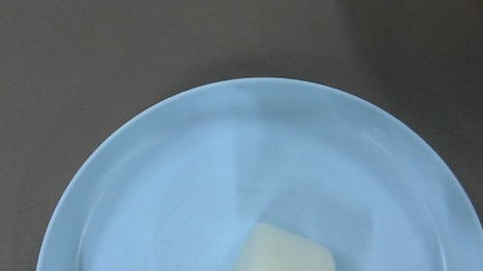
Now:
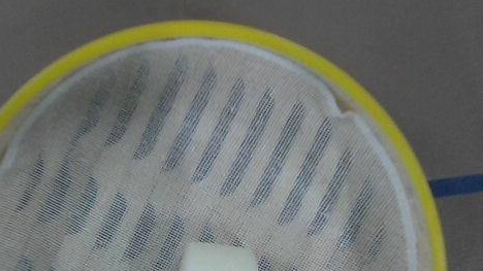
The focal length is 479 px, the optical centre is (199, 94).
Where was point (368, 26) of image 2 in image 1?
out of view
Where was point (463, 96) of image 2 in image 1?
out of view
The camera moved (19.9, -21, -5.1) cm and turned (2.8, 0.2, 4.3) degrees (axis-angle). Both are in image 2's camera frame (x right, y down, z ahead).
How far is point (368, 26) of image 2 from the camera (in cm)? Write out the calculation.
In image 1: out of view, so can't triangulate
Estimated depth ~ 26.7 cm
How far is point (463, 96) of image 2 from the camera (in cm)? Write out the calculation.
In image 1: out of view, so can't triangulate
Estimated depth ~ 26.4 cm
